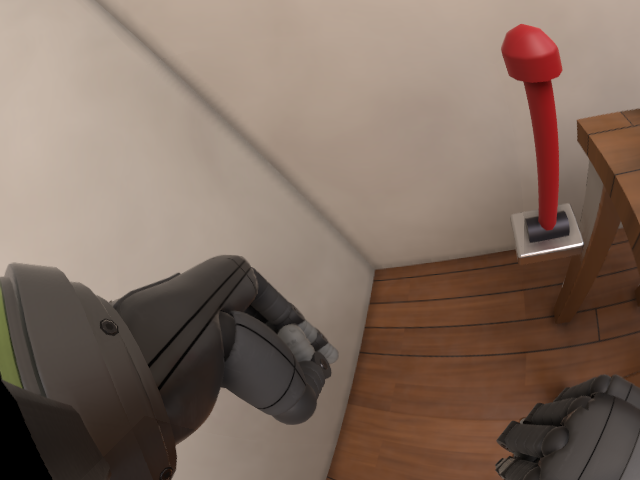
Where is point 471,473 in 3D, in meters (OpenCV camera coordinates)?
(0.375, 0.577, 0.375)

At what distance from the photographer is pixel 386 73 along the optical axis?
376mm

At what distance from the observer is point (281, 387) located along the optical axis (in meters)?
0.07

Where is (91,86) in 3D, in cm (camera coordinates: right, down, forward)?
(-43.2, -29.0, 29.2)

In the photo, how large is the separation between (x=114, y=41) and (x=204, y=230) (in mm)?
491

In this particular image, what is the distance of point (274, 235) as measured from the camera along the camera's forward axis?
0.61 meters

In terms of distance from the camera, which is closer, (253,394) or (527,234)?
(253,394)

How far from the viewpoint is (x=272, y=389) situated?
0.07 meters

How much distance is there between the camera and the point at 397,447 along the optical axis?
0.54m

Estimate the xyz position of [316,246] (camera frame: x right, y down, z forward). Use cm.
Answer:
(-1.0, 1.8, 72.9)

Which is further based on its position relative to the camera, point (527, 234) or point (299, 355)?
point (527, 234)

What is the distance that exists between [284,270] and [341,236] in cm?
27.6

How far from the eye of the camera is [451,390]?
1.824 ft

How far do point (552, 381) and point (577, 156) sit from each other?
0.53m

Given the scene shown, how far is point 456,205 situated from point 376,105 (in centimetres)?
32.8

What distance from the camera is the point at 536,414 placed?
0.252 ft

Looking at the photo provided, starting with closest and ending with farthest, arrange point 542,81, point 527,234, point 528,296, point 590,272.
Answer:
1. point 542,81
2. point 527,234
3. point 590,272
4. point 528,296

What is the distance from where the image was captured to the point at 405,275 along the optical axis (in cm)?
87.2

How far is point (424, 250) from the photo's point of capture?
2.581 ft

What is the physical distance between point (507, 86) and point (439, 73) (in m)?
0.13

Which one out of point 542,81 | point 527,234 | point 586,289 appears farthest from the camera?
point 586,289

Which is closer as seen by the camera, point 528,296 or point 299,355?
point 299,355

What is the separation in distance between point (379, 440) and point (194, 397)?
0.79 meters
